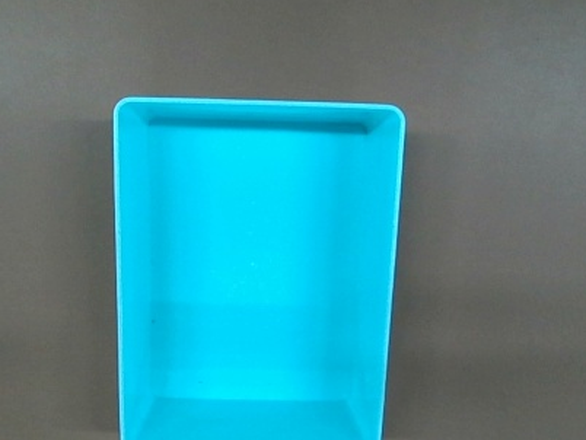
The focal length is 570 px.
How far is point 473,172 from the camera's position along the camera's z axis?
585 millimetres

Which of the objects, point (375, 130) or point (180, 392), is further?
point (180, 392)

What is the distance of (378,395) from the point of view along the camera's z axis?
50.0 cm

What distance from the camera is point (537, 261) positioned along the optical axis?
1.970 feet

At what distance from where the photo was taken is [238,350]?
0.583 meters

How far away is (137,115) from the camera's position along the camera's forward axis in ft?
1.656

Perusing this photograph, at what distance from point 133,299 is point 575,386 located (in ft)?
1.578

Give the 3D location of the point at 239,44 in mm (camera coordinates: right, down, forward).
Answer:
(-52, -169, 554)

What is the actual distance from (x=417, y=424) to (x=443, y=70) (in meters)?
0.373

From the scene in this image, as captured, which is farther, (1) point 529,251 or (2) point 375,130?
(1) point 529,251

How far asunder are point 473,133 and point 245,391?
353mm

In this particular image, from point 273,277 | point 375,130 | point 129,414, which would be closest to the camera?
point 129,414

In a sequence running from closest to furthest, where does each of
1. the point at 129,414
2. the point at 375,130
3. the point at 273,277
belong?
1. the point at 129,414
2. the point at 375,130
3. the point at 273,277

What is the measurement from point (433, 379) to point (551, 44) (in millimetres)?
359

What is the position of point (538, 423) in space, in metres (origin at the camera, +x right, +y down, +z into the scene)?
(0.271, 0.225, 0.622)

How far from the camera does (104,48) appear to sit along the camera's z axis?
0.545m

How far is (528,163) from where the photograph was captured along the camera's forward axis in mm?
588

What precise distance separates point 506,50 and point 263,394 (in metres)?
0.425

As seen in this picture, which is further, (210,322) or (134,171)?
(210,322)

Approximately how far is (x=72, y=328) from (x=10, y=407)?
0.115 metres

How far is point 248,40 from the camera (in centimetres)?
55.4

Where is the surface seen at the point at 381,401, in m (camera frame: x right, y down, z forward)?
(0.078, 0.161, 0.495)

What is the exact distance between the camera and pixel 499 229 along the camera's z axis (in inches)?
23.37
